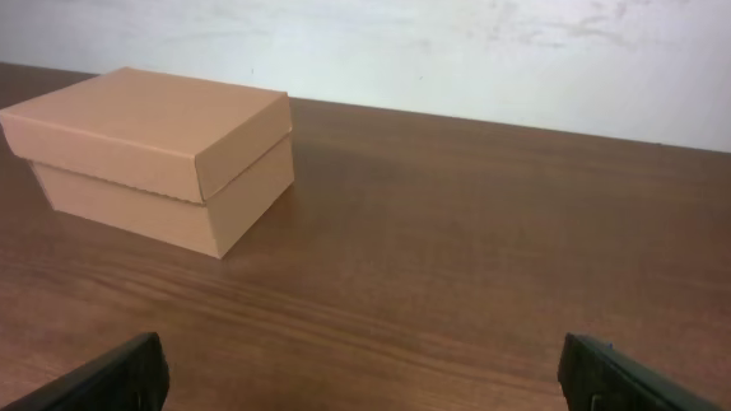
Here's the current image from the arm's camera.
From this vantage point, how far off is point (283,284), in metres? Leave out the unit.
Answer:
0.33
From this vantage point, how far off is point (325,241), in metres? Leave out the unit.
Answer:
0.37
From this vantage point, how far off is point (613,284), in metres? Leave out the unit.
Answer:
0.34
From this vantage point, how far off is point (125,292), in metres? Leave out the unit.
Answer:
0.32
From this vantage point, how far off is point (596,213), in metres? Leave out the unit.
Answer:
0.42
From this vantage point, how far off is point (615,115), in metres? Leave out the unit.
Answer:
0.55
